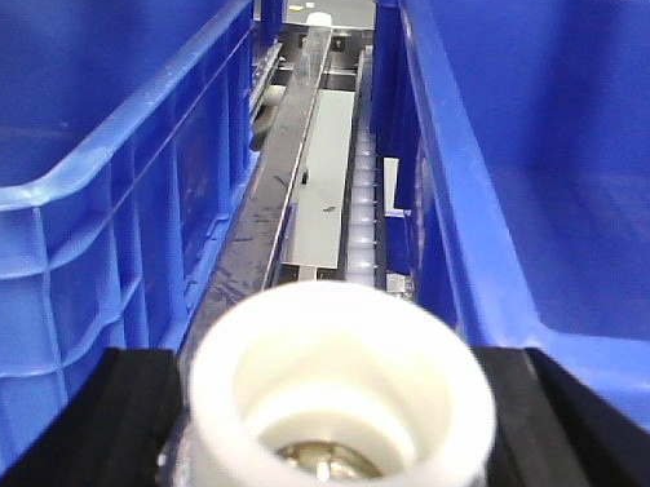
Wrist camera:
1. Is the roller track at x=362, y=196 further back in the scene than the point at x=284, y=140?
No.
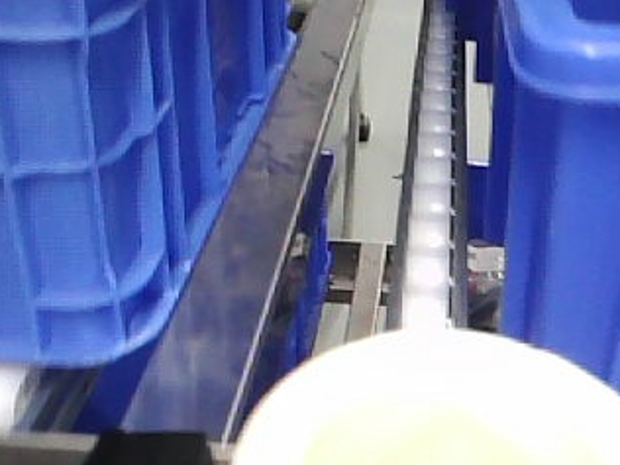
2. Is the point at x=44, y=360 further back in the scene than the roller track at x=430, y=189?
No.
